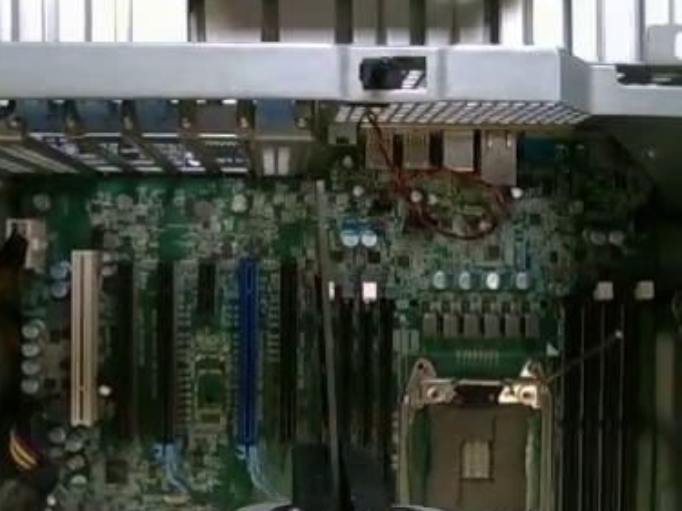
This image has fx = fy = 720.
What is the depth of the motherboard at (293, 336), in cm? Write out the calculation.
Actual size: about 27.3 cm
Edge pixels: (22, 350), (562, 323)
Size in the image = sqrt((562 - 22)^2 + (350 - 323)^2) = 541 px
Distance from the camera = focal length * actual size / size in the image = 720 * 27.3 / 541 = 36.3 cm
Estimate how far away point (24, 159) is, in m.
0.306
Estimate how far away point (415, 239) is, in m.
0.366
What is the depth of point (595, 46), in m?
0.390
